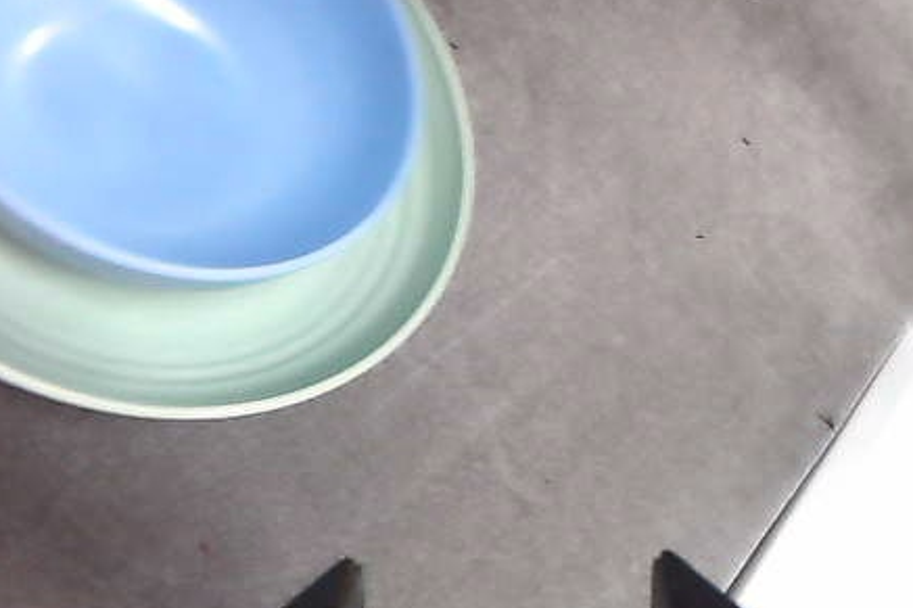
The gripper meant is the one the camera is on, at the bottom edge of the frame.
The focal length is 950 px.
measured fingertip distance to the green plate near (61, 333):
22.8 cm.
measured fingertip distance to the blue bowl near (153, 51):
28.6 cm.
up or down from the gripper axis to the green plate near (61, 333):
Down.
